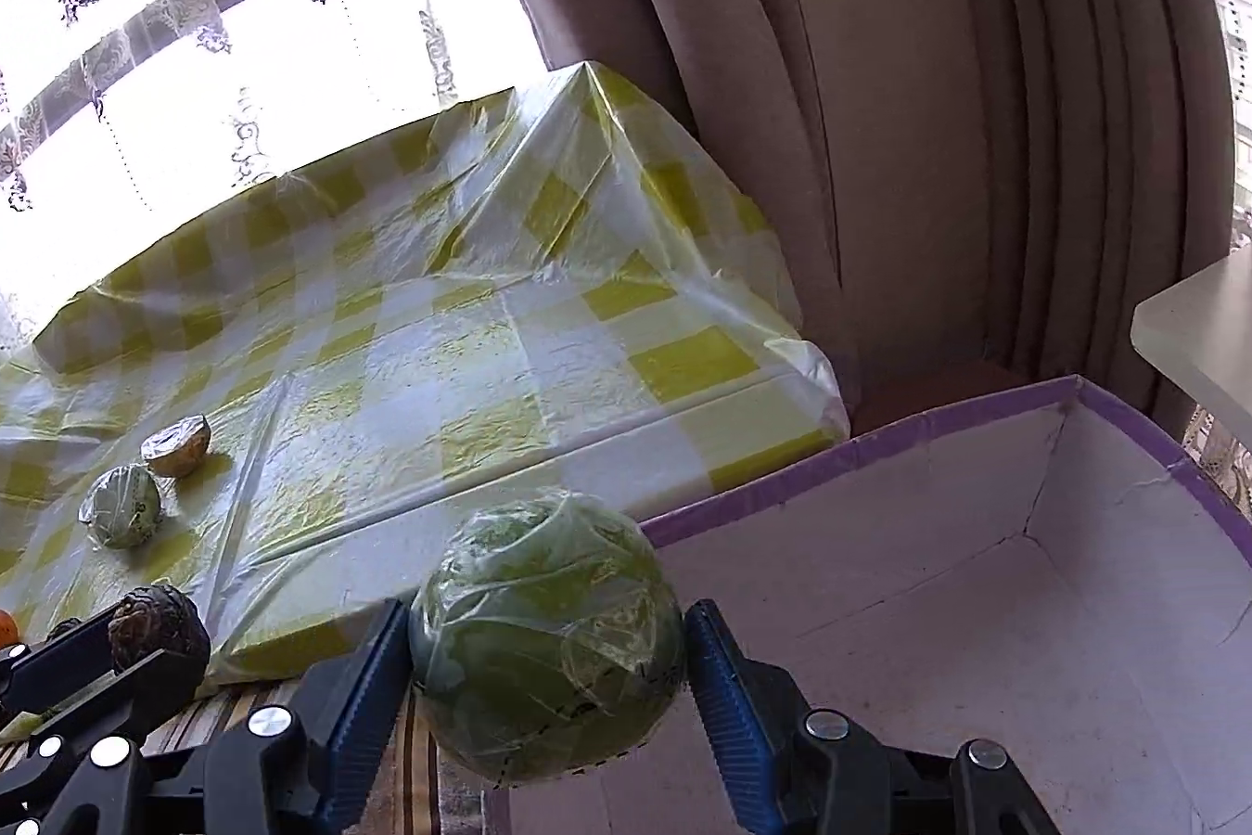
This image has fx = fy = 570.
Q1. Distance of the dark fruit near [159, 620] from the lens, in centimetres? Round it. Number only.
A1. 13

Q2. Distance of the green plastic-wrapped fruit near [544, 645] from the lens, in centimetres? Round it. Number only.
A2. 9

Q3. To grasp the green plastic-wrapped fruit near [544, 645], what opening width is needed, in centimetres? Round it. Number only.
A3. 5

Q4. In the actual world, the green plastic-wrapped fruit near [544, 645] is how far from the dark fruit near [159, 620], in centimetres? Round it. Number only.
A4. 12

